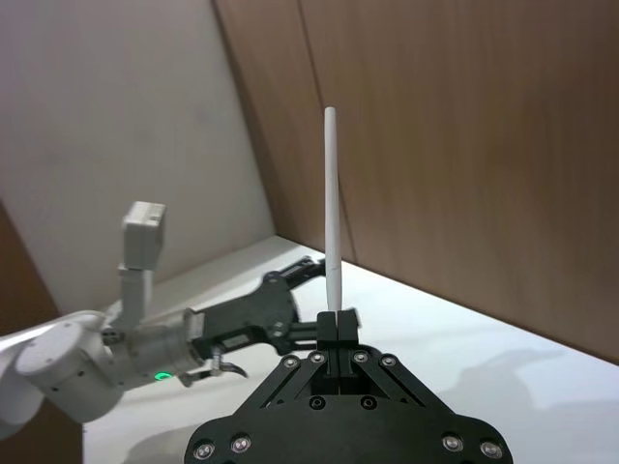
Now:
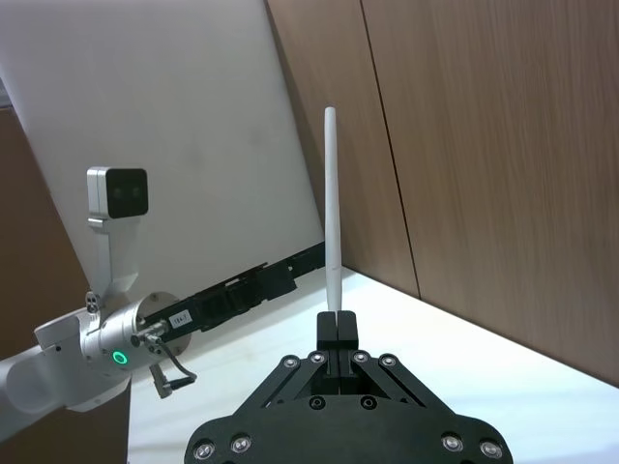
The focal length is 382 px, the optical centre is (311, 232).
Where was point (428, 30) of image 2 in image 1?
[357, 21]
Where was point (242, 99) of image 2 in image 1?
[189, 77]
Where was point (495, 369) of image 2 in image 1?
[413, 319]
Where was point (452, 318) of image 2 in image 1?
[382, 280]
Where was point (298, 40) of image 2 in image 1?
[243, 21]
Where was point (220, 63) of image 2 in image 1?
[165, 41]
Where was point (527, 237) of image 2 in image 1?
[438, 205]
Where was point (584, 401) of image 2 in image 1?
[478, 337]
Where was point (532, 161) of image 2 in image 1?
[440, 140]
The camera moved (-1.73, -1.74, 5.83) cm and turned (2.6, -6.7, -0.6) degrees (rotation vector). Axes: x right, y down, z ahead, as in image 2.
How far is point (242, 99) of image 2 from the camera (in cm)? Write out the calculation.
In image 1: (189, 77)
Lens distortion: small
Without the rotation = (189, 77) rotated by (-2.6, 6.7, 0.6) degrees = (240, 100)
Parallax in x = 240 − 242 = -2 px, too small to triangulate
Estimated depth ≈ 86.4 cm
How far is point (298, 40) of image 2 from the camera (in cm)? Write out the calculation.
In image 1: (243, 21)
Lens distortion: small
Without the rotation = (243, 21) rotated by (-2.6, 6.7, 0.6) degrees = (291, 45)
Parallax in x = 291 − 298 = -7 px, too small to triangulate
Estimated depth ≈ 77.6 cm
